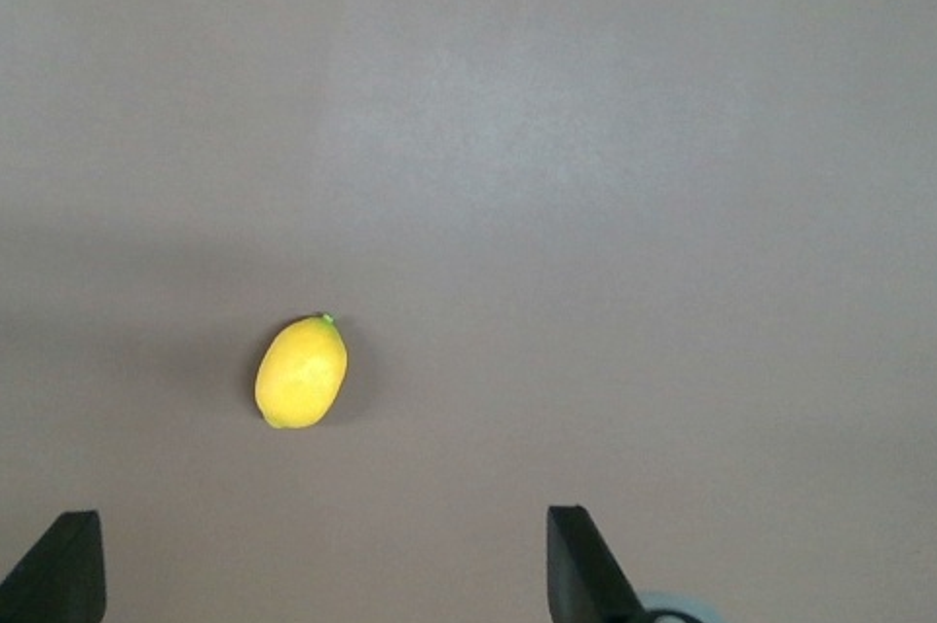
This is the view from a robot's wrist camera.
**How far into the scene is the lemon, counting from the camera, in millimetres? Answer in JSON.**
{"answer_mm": 530}

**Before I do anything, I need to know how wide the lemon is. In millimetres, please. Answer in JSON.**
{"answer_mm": 62}

